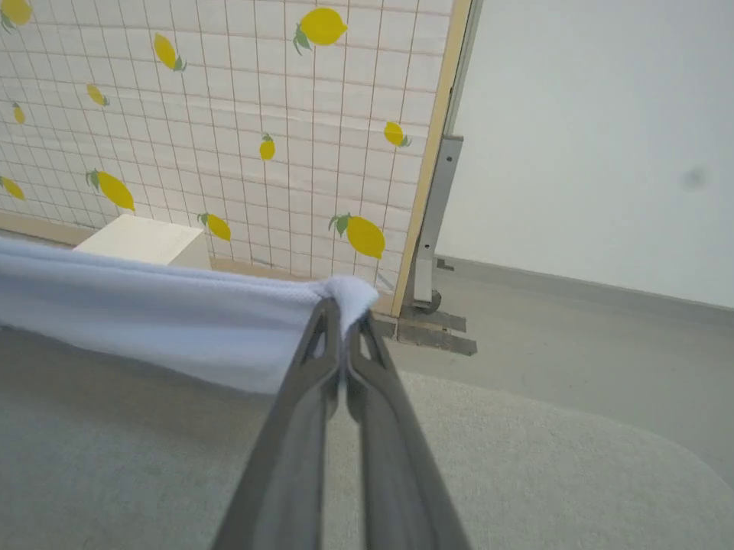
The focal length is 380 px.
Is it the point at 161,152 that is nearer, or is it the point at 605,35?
the point at 605,35

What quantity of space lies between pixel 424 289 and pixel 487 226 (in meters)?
0.203

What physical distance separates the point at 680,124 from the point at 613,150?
0.346ft

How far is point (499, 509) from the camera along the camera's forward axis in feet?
0.805

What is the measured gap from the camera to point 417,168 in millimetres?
659

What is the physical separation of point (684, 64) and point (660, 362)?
0.575m

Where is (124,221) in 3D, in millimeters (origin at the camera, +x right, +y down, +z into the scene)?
(-561, -125, 825)

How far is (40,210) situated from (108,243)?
34.1 cm

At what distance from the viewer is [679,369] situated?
83.8cm

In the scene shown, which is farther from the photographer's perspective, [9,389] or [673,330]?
[673,330]

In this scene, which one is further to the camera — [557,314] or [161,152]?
[557,314]

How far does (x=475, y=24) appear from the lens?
2.014 ft

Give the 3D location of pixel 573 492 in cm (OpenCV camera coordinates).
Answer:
(13.8, 14.5, 26.3)

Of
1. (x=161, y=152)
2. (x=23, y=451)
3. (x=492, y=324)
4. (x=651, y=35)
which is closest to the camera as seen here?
(x=23, y=451)

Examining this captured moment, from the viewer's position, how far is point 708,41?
0.619 metres

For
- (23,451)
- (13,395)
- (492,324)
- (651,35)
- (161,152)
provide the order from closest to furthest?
1. (23,451)
2. (13,395)
3. (651,35)
4. (161,152)
5. (492,324)

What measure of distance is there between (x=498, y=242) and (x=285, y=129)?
539 millimetres

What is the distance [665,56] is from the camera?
642 mm

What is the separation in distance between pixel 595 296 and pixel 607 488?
0.777m

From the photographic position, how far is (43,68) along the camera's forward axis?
65.6 centimetres

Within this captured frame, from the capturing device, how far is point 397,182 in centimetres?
68.2

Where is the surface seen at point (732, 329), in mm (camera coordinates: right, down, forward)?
(848, 127, 936)

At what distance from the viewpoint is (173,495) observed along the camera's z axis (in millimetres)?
215
